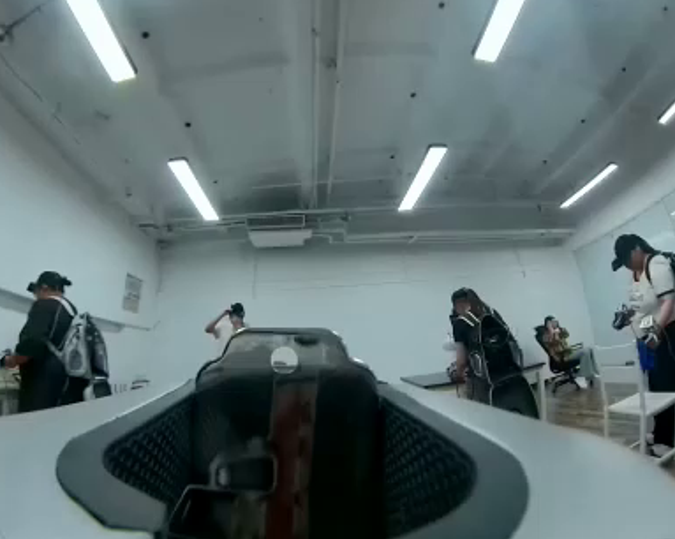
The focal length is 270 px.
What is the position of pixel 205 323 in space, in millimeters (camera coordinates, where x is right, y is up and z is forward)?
(-2059, -886, 3841)

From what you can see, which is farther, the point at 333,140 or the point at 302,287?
the point at 302,287

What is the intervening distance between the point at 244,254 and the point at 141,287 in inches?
69.13

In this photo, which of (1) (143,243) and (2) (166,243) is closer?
(1) (143,243)

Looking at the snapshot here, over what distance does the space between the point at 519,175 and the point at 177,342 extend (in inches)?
257.62

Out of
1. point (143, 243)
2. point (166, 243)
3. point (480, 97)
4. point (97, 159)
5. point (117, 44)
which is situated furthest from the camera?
point (166, 243)

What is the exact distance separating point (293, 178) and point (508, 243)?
4.206 meters

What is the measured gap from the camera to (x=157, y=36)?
135.9 centimetres

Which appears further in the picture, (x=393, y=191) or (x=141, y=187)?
(x=393, y=191)

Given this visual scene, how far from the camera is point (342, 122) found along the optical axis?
2.893 m

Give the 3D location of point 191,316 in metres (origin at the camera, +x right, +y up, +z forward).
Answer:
(-2.317, -0.791, 3.838)

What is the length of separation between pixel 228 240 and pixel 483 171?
4526mm

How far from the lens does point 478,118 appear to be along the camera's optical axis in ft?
10.023

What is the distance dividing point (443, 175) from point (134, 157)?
4.507 m

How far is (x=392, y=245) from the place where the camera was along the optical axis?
15.108ft

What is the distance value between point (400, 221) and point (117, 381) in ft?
16.585

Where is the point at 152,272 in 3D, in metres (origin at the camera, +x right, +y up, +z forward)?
(-3.032, -0.087, 3.735)

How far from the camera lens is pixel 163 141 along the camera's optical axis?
2.370m

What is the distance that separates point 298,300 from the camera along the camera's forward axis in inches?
163.35

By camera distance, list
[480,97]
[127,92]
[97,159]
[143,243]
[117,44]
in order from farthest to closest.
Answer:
[143,243] > [480,97] > [97,159] > [127,92] > [117,44]

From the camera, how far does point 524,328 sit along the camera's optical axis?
437.7 centimetres

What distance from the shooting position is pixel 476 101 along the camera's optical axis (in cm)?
277.6

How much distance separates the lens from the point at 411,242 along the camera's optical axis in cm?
466.3
